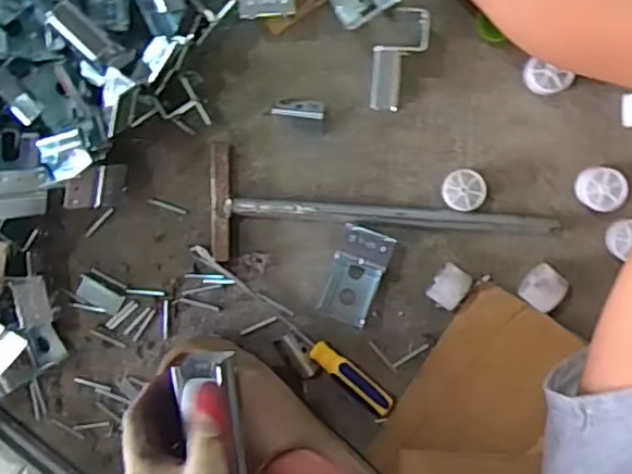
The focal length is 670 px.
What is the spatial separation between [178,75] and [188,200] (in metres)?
0.119

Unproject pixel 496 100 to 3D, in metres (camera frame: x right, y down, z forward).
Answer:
(0.153, -0.116, 0.570)

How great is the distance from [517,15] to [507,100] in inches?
3.45

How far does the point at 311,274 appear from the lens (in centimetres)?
62.1

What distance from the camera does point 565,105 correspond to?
56.3cm

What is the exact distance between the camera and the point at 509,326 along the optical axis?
1.932ft

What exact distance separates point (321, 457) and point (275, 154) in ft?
0.874

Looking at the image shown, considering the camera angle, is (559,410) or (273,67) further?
(273,67)

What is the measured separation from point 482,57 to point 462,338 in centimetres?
24.5

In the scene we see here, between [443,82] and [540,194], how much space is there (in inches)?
5.03

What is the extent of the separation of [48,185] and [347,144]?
260 millimetres

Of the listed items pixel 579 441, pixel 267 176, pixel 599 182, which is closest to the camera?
pixel 579 441

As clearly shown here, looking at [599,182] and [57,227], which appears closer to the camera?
[599,182]

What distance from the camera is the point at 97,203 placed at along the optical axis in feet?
2.001

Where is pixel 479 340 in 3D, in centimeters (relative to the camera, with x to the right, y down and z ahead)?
(14.5, 9.2, 59.5)

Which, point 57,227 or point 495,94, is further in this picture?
point 57,227

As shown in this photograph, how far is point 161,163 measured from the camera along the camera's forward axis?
0.620 m

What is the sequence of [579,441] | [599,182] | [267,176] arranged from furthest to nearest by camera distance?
[267,176] → [599,182] → [579,441]

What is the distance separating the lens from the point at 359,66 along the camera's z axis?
22.69 inches

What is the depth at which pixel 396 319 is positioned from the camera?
0.612m

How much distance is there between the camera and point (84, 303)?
650 mm

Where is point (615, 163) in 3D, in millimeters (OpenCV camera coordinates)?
(252, -62, 565)

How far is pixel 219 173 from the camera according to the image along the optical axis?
598 mm
